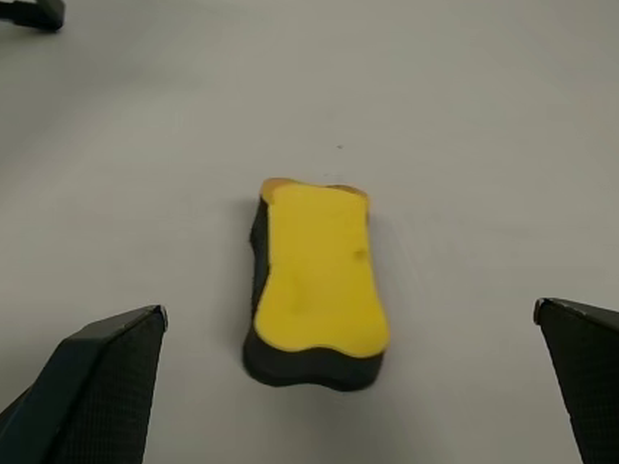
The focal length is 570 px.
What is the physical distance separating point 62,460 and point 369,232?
16.5 centimetres

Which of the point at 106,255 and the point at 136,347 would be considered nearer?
the point at 136,347

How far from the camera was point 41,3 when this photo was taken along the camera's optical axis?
23.3 centimetres

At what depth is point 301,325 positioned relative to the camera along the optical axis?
15.1 cm

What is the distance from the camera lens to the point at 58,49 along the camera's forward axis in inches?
10.04

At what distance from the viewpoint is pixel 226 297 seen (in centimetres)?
18.1

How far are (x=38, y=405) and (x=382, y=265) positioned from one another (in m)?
0.152

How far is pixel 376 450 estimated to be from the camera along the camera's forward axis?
151 mm

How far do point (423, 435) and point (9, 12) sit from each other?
25.2cm

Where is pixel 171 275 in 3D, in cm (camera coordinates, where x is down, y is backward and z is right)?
(1.4, -18.2, -4.4)

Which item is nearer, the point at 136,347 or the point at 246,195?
the point at 136,347

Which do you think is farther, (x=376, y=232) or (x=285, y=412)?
(x=376, y=232)

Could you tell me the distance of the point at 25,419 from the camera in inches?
2.40

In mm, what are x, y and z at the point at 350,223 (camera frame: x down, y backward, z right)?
(-3, -183, 13)

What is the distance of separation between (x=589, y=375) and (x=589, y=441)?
0.010m

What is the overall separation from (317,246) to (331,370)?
4.0cm

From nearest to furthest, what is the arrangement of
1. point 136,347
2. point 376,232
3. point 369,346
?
point 136,347 < point 369,346 < point 376,232

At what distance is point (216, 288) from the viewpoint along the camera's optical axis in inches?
7.18

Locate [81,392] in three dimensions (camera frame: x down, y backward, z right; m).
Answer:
(0.019, -0.065, -0.027)

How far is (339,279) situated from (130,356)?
8.9cm

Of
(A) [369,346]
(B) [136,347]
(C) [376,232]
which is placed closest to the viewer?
(B) [136,347]

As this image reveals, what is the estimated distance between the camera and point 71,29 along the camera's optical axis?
26.9 centimetres

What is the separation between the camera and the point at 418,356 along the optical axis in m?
0.177
